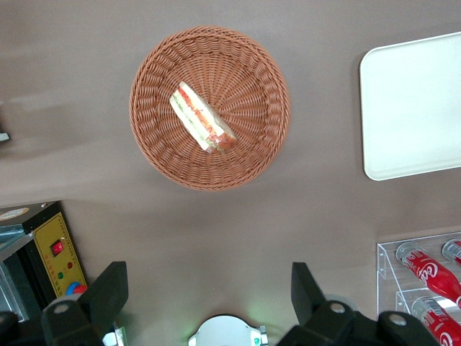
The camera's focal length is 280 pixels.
Moving the gripper 200 mm ahead, are its fingertips carried past the sandwich? True or false? Answer: false
As seen in the picture, which way should the gripper move horizontally to make room between itself and the reddish wicker basket near 155,137? Answer: right
Would the fingertips overshoot the level of the reddish wicker basket near 155,137 were the gripper moved 500 mm forward along its axis? True or false? Answer: true
Which sideways direction is toward the sandwich for the gripper, left or right? Answer: left
